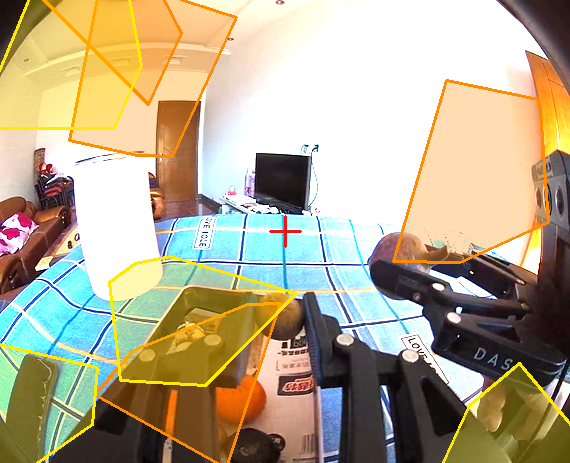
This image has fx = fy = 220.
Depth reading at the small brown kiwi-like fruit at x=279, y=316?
about 4.1 in

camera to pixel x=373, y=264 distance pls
about 5.3 in

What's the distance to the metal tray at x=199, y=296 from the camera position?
about 9.7 in

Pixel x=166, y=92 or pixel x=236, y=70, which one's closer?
pixel x=236, y=70

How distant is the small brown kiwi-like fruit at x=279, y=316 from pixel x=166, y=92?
about 183.2 in

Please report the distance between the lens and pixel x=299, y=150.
about 73.3 in

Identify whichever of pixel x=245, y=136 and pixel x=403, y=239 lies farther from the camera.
pixel x=245, y=136

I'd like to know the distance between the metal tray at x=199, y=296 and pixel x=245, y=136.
about 108.6 in

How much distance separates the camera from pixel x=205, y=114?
about 141.6 in

